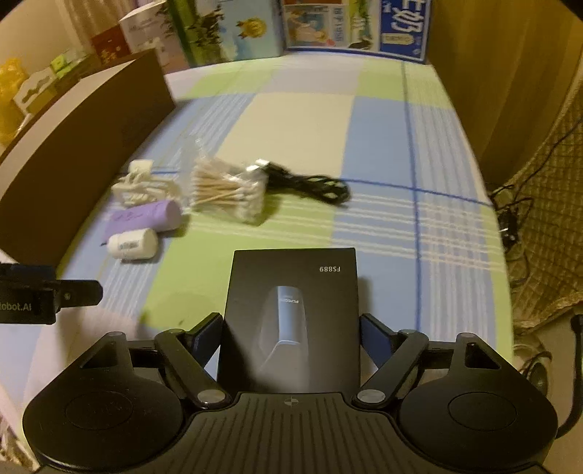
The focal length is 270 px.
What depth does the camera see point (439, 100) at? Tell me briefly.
The camera sees point (439, 100) at a depth of 32.0 cm.
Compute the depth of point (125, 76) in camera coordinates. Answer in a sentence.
The distance from the camera to point (125, 76) comes out to 25.7 cm.
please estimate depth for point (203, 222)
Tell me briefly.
The camera depth at point (203, 222) is 24.9 cm.
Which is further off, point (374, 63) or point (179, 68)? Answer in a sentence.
Of the two, point (374, 63) and point (179, 68), the farther is point (179, 68).
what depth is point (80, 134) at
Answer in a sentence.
As far as I can tell, point (80, 134) is 23.1 cm from the camera.
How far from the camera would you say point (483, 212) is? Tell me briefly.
Along the camera's viewing axis, point (483, 212) is 22.1 cm out.
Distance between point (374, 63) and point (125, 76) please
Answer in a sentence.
The segment joining point (374, 63) and point (125, 76) has a length of 40.7 cm.
